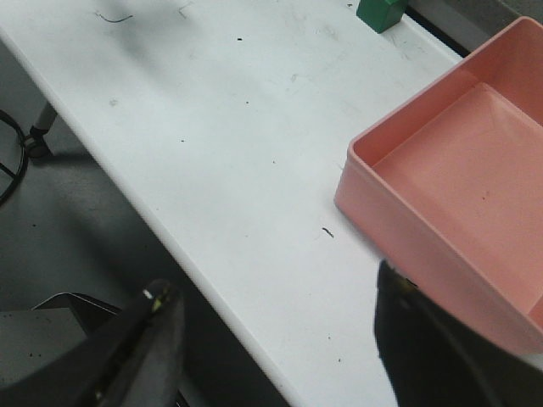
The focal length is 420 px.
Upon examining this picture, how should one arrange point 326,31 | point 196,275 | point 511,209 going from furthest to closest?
1. point 326,31
2. point 511,209
3. point 196,275

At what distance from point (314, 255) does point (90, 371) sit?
365mm

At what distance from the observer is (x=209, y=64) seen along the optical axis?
1.742 ft

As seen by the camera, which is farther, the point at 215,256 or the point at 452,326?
the point at 215,256

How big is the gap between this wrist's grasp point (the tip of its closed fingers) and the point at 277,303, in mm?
291

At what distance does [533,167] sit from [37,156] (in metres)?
1.27

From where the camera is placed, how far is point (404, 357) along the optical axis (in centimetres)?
9.5

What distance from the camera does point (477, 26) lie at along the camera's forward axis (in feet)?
1.82

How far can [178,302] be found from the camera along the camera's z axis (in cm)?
11.3

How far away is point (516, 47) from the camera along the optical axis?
506mm

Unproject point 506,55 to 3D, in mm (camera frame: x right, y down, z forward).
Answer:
(292, -170, 518)

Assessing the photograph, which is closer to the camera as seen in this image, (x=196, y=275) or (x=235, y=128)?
(x=196, y=275)

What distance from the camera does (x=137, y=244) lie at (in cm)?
118.4

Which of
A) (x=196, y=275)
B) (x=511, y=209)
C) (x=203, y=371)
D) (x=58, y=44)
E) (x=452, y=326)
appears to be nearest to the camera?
(x=452, y=326)

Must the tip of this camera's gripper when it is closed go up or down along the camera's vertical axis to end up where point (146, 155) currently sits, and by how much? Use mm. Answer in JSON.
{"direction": "up", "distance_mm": 73}

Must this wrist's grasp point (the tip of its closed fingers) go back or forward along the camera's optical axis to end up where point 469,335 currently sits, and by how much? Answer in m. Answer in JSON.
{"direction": "back", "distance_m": 0.036}

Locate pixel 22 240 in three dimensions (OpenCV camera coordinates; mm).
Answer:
(-677, 128, 1158)

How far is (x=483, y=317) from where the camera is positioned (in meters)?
0.36

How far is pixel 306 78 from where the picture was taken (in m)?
0.54

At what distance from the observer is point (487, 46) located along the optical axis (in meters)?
0.46

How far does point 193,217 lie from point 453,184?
0.30 metres

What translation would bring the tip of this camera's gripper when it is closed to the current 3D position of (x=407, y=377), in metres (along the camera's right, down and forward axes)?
(0.028, 0.009, -0.023)

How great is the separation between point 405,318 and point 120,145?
421mm

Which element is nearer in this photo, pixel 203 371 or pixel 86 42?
pixel 86 42

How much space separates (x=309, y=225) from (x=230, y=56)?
0.25m

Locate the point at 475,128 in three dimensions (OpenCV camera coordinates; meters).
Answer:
(0.258, -0.081, 0.526)

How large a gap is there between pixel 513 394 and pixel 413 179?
44.0 cm
